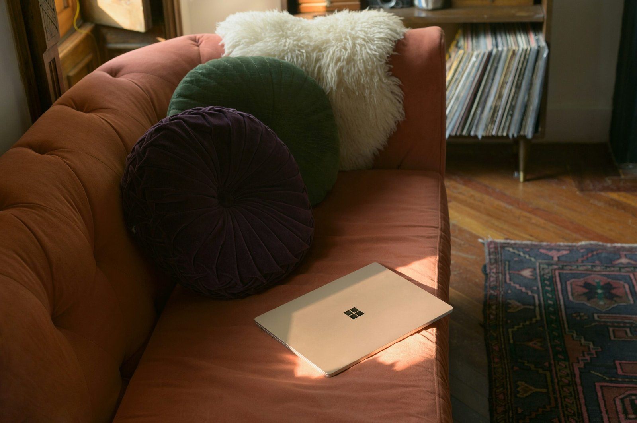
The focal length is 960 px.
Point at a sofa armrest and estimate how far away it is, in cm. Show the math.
Pixel: (419, 103)
Edge pixels: (413, 168), (425, 28)
Span in pixels = √((425 − 413)² + (168 − 28)²) = 141 px
Real span ≈ 35.1 cm
Depth = focal length × real span / span in pixels = 960 × 35.1 / 141 = 239.0 cm
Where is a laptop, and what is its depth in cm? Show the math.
Pixel: (352, 318)
Edge pixels: (271, 335), (449, 305)
Span in pixels = √((449 − 271)² + (335 − 305)²) = 181 px
Real span ≈ 35.4 cm
Depth = focal length × real span / span in pixels = 960 × 35.4 / 181 = 187.8 cm
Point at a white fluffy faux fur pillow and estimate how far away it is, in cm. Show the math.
Pixel: (334, 67)
Edge pixels: (239, 12), (403, 118)
Span in pixels = √((403 − 239)² + (118 − 12)²) = 195 px
Real span ≈ 47.2 cm
Depth = focal length × real span / span in pixels = 960 × 47.2 / 195 = 232.4 cm
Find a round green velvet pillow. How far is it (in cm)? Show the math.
Pixel: (272, 109)
Edge pixels: (201, 64), (337, 152)
Span in pixels = √((337 − 201)² + (152 − 64)²) = 162 px
Real span ≈ 37.0 cm
Depth = focal length × real span / span in pixels = 960 × 37.0 / 162 = 219.3 cm
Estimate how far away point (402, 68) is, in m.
2.377
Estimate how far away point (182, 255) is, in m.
1.883
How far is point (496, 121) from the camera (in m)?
3.055
